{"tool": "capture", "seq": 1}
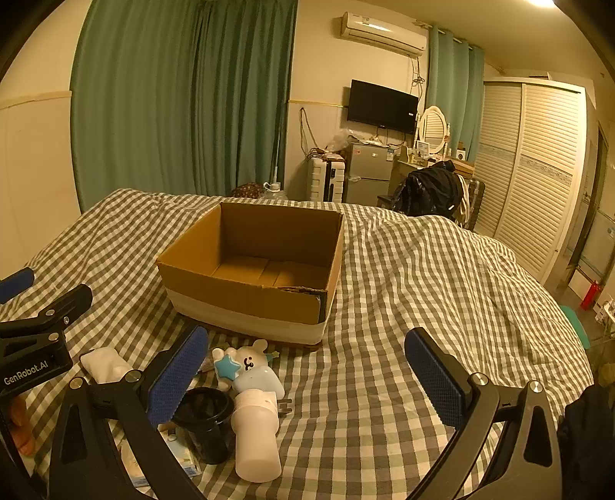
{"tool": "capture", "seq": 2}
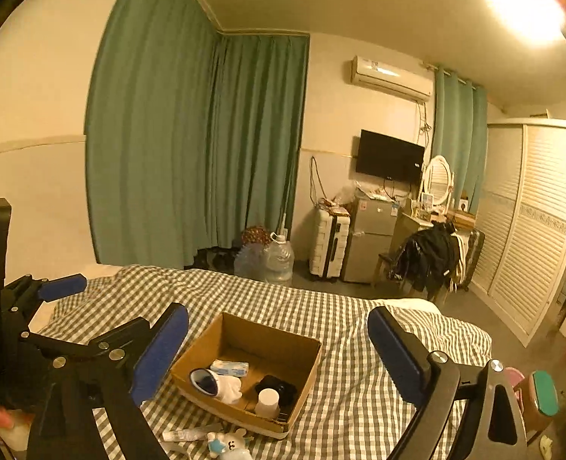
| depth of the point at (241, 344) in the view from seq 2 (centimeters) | 47.5 |
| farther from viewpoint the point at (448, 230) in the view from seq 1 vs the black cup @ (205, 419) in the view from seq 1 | point at (448, 230) in the view from seq 1 |
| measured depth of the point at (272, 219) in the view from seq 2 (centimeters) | 248.4 |
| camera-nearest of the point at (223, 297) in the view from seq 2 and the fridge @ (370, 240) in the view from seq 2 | point at (223, 297) in the view from seq 2 |
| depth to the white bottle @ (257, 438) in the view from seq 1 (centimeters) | 13.4 |
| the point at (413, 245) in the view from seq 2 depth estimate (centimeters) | 128.8 |
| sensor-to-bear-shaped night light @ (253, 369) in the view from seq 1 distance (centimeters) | 22.0 |
